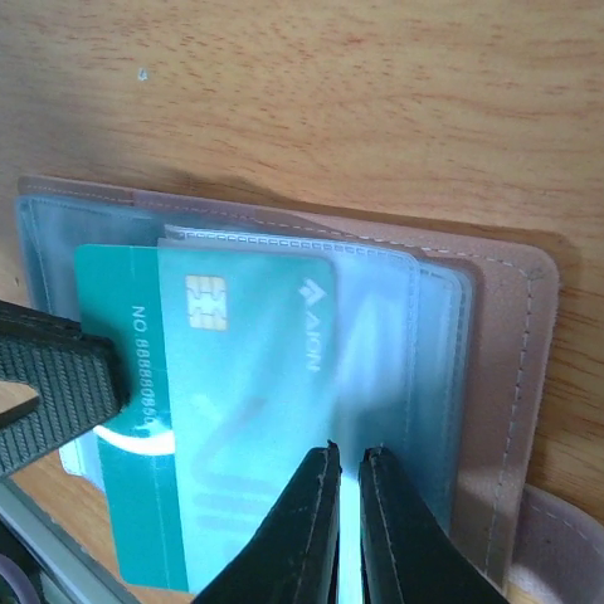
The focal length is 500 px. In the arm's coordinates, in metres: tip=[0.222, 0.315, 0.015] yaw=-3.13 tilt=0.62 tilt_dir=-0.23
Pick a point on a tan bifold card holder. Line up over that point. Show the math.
Tan bifold card holder: at (525, 537)
Where the gripper would land: (351, 473)
Error right in the picture ≈ 0.032 m
Error up in the picture ≈ -0.004 m
Picture right, in the arm's axes = (cos(yaw), sin(yaw)) = (cos(-3.13), sin(-3.13)) = (-1.000, -0.012)
Picture up, in the arm's axes = (-sin(yaw), cos(yaw)) = (0.012, -1.000)
Move = error right · picture right + error up · picture up = 0.032 · (-1.000, -0.012) + (-0.004) · (0.012, -1.000) = (-0.032, 0.004) m
Goal = tip + move = (0.222, 0.315) + (-0.032, 0.004) = (0.190, 0.319) m
Length of the move = √((-0.032)² + 0.004²) = 0.032 m
Lined up before moving (within 0.02 m)? 0.032 ≥ 0.02, so no
